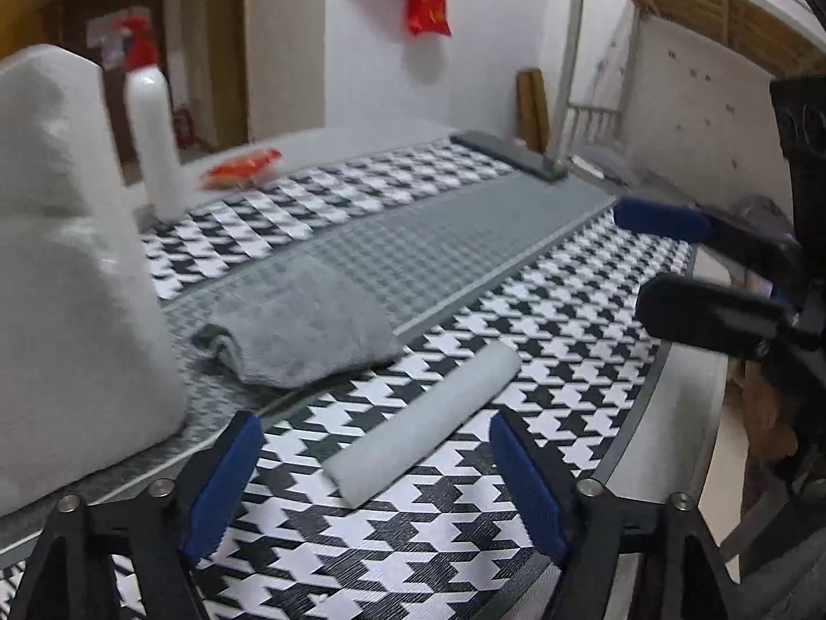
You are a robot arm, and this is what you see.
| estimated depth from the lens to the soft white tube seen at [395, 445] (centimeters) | 13.7 |
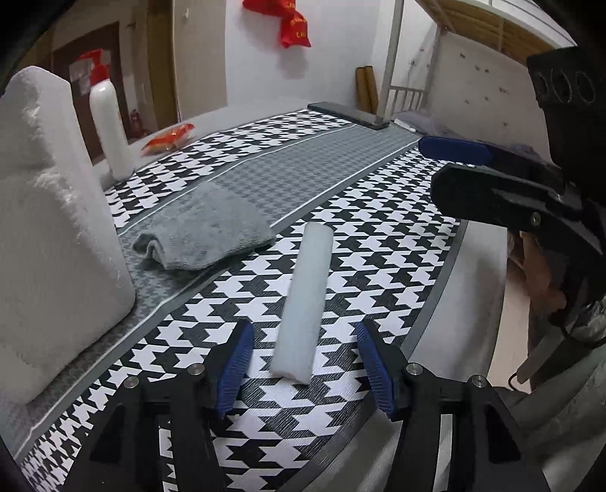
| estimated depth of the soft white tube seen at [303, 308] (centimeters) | 12.9 |
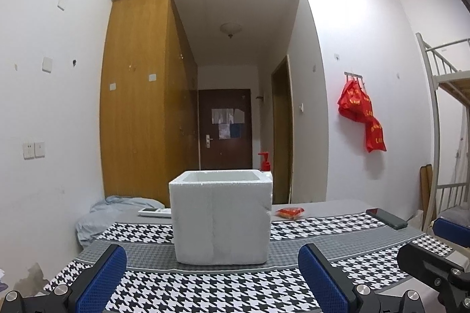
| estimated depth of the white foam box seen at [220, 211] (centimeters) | 34.9 |
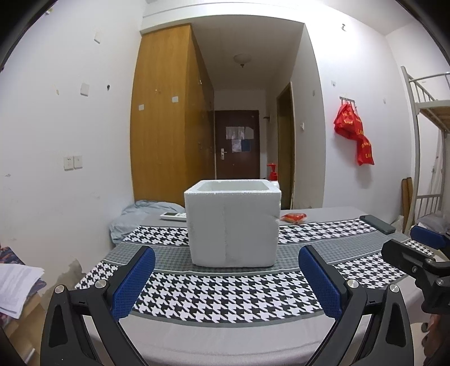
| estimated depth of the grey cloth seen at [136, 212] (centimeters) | 136.8 |
